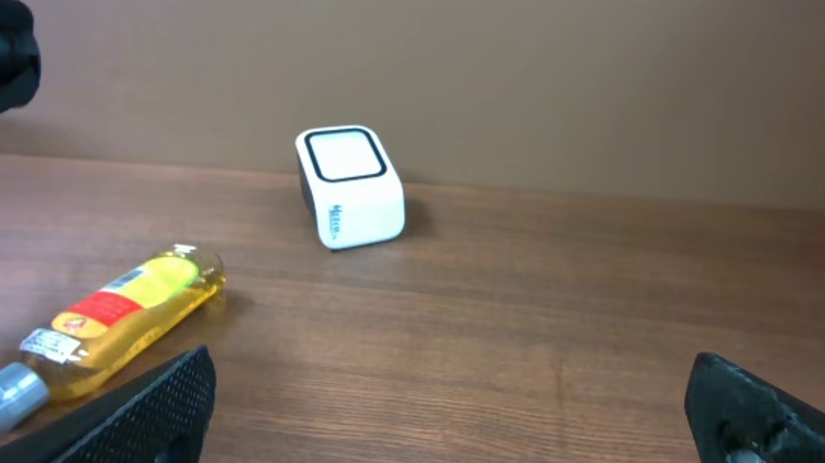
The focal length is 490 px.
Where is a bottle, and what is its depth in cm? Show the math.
Location: (97, 335)
Edge pixels: (72, 306), (116, 370)
Size in pixels = sqrt((116 - 72)^2 + (370 - 306)^2) = 78 px
True size: about 5.1 cm
Distance from the camera = focal length * true size / size in pixels = 490 * 5.1 / 78 = 32.0 cm
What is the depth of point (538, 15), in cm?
53.3
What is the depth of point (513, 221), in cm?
55.2
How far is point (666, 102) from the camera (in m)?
0.56
